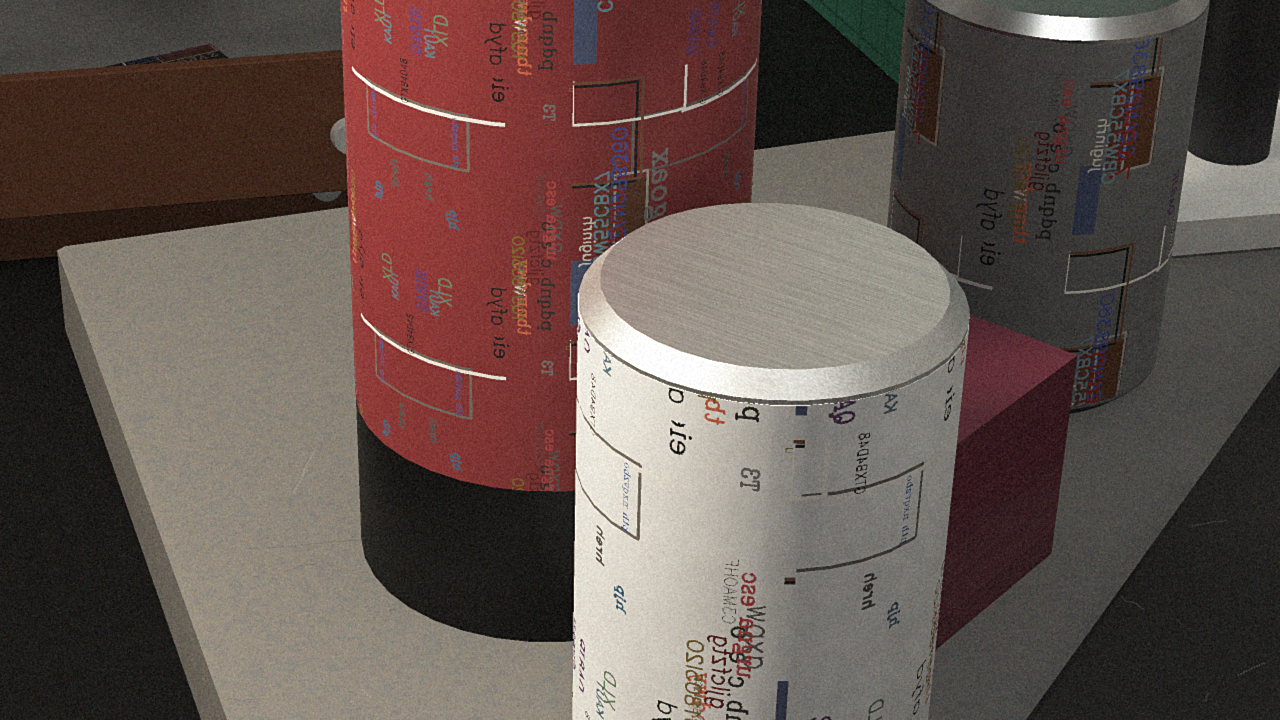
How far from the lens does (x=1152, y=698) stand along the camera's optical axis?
520 mm

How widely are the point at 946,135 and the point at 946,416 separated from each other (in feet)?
0.535

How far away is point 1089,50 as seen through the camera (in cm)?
58.5

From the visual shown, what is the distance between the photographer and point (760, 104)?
2320 millimetres

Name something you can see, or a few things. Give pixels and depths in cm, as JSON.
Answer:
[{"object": "can", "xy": [763, 468], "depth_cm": 44.6}]

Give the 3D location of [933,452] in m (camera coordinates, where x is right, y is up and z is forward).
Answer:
(0.055, -0.017, 0.462)

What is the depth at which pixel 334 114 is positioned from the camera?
1831mm

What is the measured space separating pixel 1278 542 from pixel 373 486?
20.8 centimetres

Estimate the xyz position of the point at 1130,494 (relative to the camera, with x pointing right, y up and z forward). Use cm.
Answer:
(12.0, -3.3, 61.0)

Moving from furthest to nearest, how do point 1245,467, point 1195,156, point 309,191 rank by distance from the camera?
1. point 309,191
2. point 1195,156
3. point 1245,467

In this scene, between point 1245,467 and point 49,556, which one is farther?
point 49,556

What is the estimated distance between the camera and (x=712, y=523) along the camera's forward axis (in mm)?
454

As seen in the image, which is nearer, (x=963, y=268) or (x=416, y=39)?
(x=416, y=39)

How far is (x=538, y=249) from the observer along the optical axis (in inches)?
19.79

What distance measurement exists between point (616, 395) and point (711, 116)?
77mm

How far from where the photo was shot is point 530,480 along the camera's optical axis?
53.0 centimetres

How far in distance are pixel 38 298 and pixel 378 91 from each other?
4.990 ft

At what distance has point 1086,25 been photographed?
23.04 inches
